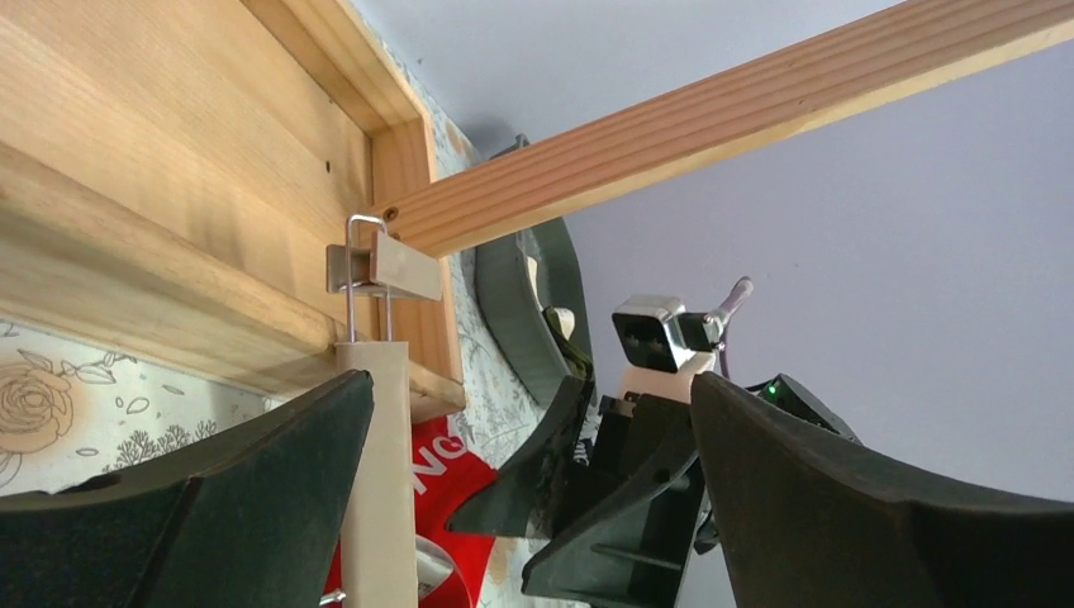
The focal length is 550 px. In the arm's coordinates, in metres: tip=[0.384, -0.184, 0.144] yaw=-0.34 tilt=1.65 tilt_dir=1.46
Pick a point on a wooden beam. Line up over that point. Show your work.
Wooden beam: at (930, 41)
Going straight down, the gripper lands at: (131, 484)
Gap right in the image ≈ 0.017 m
Gap up in the image ≈ 0.184 m
Image right, in the arm's axes = (cos(yaw), sin(yaw)) = (cos(-0.34), sin(-0.34)) = (0.943, -0.333)
Image up, in the arm's axes = (-sin(yaw), cos(yaw)) = (0.333, 0.943)
Move = gap right × image right + gap up × image up = 0.017 × (0.943, -0.333) + 0.184 × (0.333, 0.943) = (0.077, 0.168) m
New position = tip + move = (0.384, -0.184) + (0.077, 0.168) = (0.461, -0.016) m
Distance to move = √(0.077² + 0.168²) = 0.185 m
Lined up already (within 0.02 m)? 0.185 ≥ 0.02, so no
